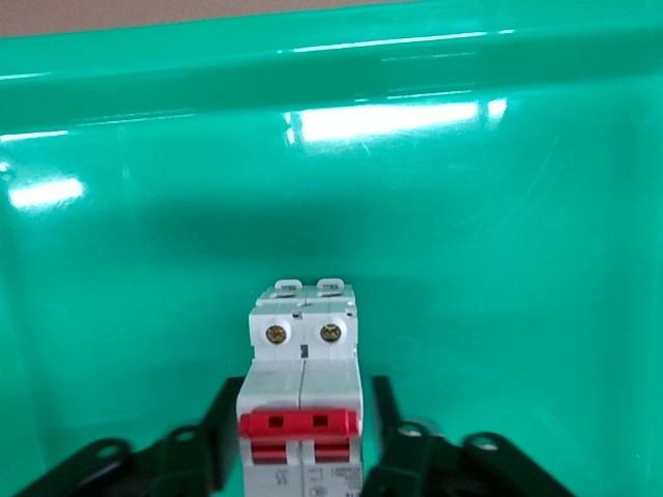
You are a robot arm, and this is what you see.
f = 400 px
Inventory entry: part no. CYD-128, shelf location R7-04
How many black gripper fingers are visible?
There are two black gripper fingers.
From the camera's point of view, is the circuit breaker near (303, 403) or the spot at pixel (282, 243) farther away?
the spot at pixel (282, 243)
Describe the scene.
A white device with a red switch bar sits between two black gripper fingers at the bottom of the view. Behind it is a glossy green plastic bin with bright light reflections. A strip of brown surface shows beyond the bin's rim at the top left.
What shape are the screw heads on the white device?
Round
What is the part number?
CYD-128
How far from the camera would you say the spot at pixel (453, 358) is?
7 inches
